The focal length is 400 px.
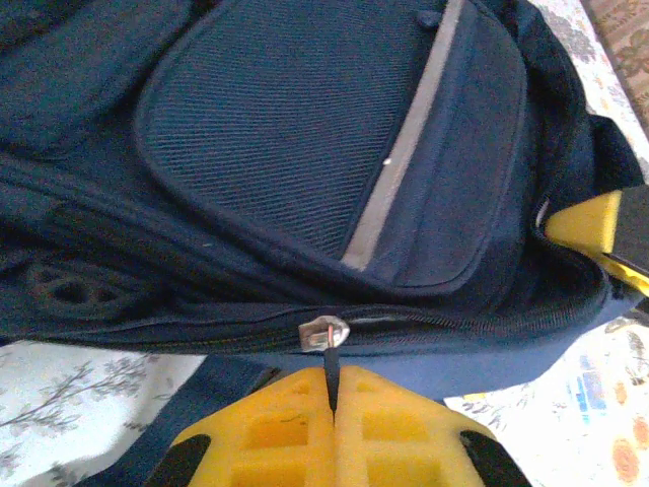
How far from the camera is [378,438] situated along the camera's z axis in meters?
0.073

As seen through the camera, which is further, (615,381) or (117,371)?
(615,381)

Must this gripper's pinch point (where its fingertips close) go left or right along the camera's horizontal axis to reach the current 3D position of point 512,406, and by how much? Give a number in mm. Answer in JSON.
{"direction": "right", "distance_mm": 134}

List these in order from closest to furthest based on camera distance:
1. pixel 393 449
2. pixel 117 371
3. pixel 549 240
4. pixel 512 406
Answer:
pixel 393 449 → pixel 117 371 → pixel 549 240 → pixel 512 406

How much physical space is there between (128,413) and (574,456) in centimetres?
32.1

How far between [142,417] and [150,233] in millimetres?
91

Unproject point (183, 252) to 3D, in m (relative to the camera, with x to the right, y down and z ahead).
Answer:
(-0.057, 0.003, 0.155)

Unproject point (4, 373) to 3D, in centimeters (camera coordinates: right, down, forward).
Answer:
(-13.5, 5.4, 16.3)

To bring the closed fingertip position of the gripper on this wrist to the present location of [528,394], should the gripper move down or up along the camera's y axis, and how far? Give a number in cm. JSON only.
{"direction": "down", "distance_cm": 8.1}

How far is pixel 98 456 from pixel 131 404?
0.023 metres

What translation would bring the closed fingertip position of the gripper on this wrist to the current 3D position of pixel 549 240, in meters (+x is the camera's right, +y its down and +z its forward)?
(0.121, -0.036, 0.124)

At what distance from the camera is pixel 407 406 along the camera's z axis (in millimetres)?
72

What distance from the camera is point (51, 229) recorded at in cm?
14.8

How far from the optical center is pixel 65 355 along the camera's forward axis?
17.4 centimetres

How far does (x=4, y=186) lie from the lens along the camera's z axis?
0.463 ft

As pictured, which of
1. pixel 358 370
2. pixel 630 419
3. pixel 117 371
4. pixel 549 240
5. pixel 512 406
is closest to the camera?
pixel 358 370

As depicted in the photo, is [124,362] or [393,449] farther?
[124,362]

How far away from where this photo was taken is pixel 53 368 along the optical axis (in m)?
0.171

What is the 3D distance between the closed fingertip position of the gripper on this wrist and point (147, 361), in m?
0.132

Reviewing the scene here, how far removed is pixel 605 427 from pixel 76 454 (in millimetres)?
385

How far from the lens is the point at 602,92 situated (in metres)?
0.525

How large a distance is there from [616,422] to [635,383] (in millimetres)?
54

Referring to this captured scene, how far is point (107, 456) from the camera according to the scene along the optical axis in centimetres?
17.1

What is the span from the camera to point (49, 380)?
0.169 meters

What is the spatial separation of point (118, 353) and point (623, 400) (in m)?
0.412

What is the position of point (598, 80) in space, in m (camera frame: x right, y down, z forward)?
(0.367, -0.221, 0.529)
